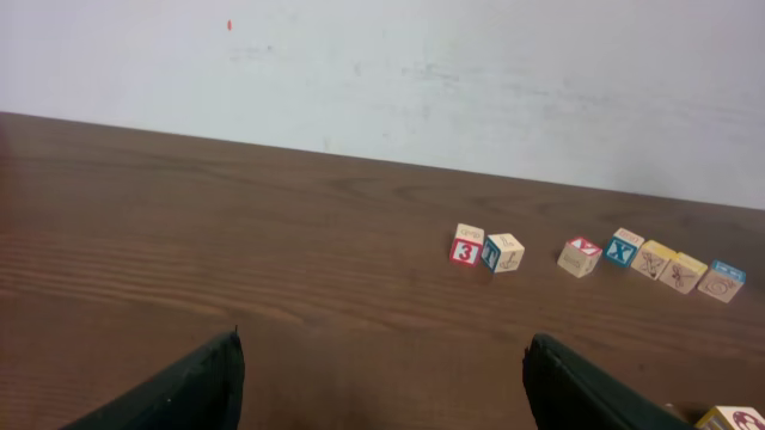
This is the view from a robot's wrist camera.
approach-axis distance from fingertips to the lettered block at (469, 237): 284 millimeters
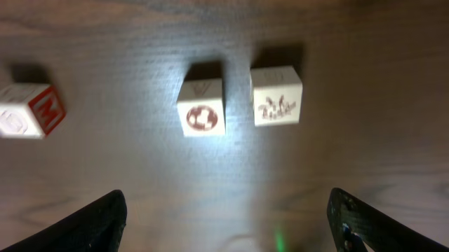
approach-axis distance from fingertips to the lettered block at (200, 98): 71 millimeters
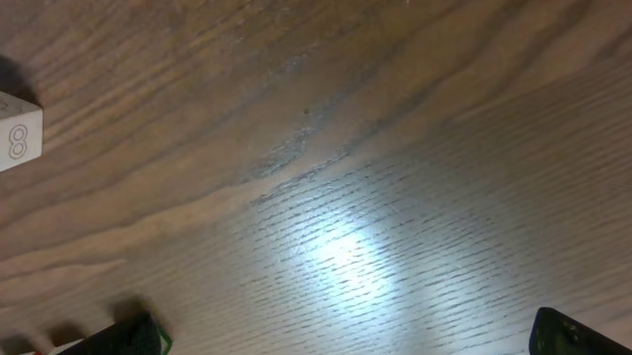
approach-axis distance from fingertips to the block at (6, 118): 109 millimeters
